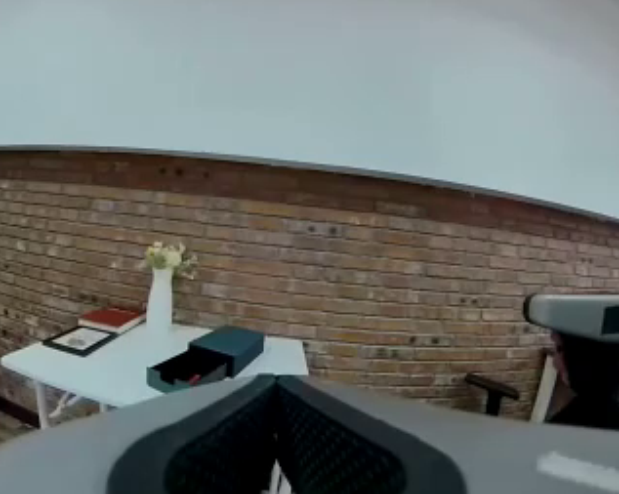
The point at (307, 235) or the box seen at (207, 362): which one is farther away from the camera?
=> the point at (307, 235)
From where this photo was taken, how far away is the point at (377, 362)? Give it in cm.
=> 119.8 cm
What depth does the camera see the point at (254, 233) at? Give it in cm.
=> 114.7 cm
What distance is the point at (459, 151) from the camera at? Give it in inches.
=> 42.6 in
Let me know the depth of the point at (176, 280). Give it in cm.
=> 111.4 cm
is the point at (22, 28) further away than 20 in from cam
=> yes
